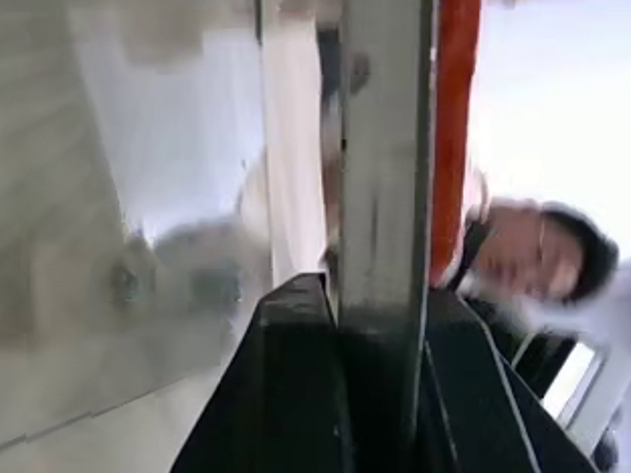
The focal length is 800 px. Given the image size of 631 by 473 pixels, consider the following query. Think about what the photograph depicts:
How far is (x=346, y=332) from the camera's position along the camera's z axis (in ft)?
0.223

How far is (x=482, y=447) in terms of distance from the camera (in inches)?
2.45

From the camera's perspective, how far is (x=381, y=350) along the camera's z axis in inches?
2.63

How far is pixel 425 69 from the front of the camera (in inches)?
2.42

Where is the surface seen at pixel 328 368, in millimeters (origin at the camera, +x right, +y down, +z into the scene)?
(1, 11, 68)

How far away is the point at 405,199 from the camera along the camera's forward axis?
6.3 cm

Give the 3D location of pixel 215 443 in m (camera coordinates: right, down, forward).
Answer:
(-0.008, 0.017, 0.066)

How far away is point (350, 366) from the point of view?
0.068 meters

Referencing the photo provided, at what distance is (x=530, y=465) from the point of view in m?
0.062

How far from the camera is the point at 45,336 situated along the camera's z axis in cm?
15.3

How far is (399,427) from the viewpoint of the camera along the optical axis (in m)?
0.067
